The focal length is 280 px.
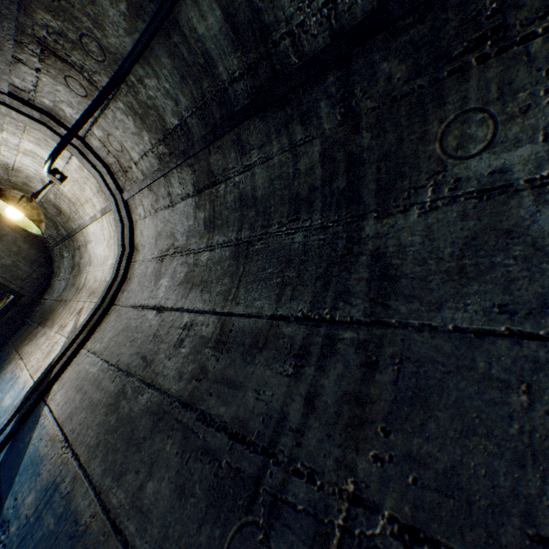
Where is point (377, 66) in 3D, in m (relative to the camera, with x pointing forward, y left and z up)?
(0.79, -0.29, 0.59)

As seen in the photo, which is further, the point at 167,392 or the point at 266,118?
the point at 266,118

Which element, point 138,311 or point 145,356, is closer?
point 145,356

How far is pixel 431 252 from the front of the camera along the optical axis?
66cm

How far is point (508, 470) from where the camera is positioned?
410mm

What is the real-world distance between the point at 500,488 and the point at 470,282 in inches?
13.6

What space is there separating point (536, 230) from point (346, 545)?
0.66 m

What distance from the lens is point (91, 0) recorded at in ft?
3.66

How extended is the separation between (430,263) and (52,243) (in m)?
5.26

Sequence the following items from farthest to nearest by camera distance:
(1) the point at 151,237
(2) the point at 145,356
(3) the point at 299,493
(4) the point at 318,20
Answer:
(1) the point at 151,237, (2) the point at 145,356, (4) the point at 318,20, (3) the point at 299,493

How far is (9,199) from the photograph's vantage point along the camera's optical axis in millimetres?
2050

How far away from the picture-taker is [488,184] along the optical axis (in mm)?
618

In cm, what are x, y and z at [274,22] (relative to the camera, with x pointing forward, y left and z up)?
(91, 0, 82)

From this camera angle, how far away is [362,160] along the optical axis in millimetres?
851

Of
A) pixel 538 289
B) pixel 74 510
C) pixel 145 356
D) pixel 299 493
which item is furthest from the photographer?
pixel 145 356

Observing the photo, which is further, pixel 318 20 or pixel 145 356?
pixel 145 356

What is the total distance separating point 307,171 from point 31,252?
5244mm

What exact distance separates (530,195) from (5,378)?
3.86m

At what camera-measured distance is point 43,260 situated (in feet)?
14.9

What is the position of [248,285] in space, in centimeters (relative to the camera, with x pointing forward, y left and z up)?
(107, 10, -4)

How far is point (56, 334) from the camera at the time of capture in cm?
254

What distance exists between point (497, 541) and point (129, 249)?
2.29m

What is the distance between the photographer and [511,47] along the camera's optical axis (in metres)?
0.61
